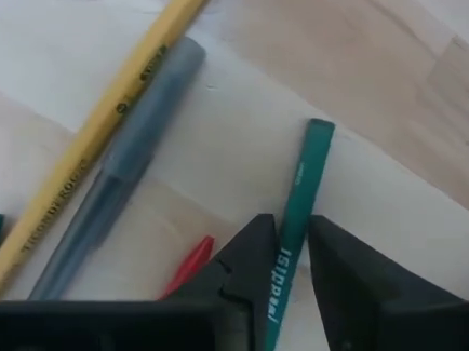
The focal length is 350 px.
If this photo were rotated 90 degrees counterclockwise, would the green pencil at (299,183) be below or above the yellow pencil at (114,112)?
above

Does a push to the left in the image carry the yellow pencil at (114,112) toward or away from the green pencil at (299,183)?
away from

